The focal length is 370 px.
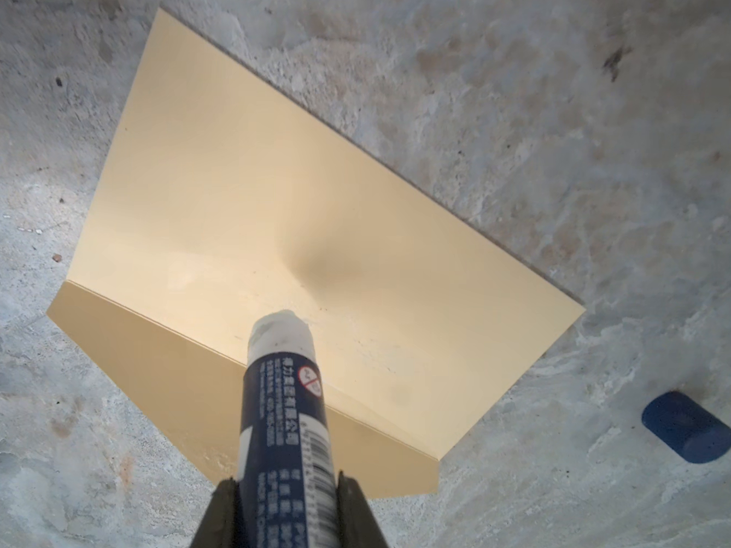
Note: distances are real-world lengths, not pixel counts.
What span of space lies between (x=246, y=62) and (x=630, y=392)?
0.835ft

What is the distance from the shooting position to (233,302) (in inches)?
6.44

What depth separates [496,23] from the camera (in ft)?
0.493

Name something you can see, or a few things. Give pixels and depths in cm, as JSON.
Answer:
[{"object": "small blue cap", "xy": [687, 428], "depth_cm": 22.7}, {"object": "dark blue glue stick", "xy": [284, 422], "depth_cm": 8.9}, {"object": "yellow-tan envelope", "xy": [267, 194], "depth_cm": 15.0}]

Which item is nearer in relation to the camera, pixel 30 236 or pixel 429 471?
pixel 30 236

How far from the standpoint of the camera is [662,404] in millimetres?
240

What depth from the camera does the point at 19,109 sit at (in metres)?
0.117

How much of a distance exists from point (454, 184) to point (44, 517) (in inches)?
11.45

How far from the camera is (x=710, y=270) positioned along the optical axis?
0.707ft

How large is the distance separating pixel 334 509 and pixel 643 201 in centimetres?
18.5

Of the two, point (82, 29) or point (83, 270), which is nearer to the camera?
point (82, 29)

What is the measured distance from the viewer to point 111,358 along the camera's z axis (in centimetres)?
15.8

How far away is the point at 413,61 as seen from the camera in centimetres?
14.7

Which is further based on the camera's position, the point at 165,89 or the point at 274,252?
the point at 274,252

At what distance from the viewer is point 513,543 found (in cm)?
27.5

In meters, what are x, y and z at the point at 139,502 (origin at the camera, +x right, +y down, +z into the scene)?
(-0.138, 0.131, 0.195)

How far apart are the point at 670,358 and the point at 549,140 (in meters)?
0.141

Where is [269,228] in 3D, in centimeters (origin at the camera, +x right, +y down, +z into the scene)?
(-4.3, -1.8, 15.5)
